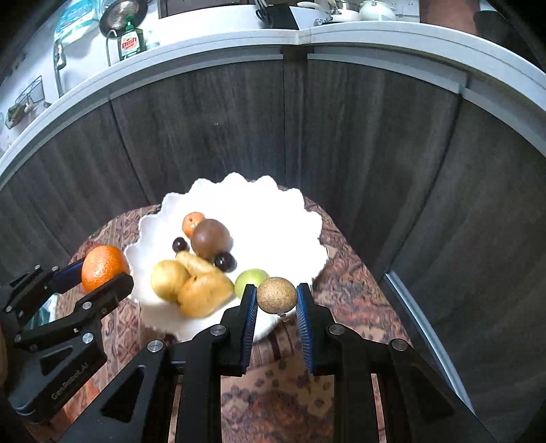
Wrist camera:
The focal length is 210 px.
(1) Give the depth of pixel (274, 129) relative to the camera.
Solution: Depth: 48.7 cm.
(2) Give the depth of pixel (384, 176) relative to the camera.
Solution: Depth: 29.3 cm.
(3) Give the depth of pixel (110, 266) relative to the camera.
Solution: Depth: 11.7 cm.
